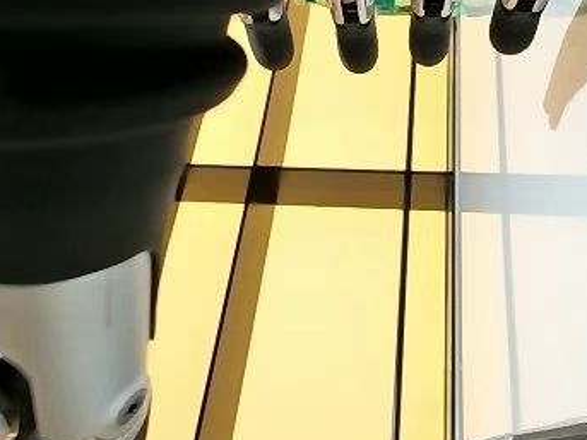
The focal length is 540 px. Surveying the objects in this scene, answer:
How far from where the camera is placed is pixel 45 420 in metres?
0.08

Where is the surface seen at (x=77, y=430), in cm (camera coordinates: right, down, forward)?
(-3.0, 2.9, 8.1)

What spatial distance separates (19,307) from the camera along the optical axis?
6.7cm

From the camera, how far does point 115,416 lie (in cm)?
8.2

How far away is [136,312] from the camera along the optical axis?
0.07 m

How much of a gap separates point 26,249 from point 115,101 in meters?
0.02

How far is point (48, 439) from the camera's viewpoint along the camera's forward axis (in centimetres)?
8.0

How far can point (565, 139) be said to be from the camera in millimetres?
186

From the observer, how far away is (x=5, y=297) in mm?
66

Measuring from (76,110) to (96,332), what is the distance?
0.03 meters

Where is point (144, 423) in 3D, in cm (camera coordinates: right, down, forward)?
(-2.3, 3.2, 9.0)

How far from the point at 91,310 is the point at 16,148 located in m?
0.02

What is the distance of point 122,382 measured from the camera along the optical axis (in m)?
0.08

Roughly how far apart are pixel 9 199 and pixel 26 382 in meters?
0.03

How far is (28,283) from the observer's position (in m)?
0.07

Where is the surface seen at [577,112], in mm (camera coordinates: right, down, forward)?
(97, -37, 177)
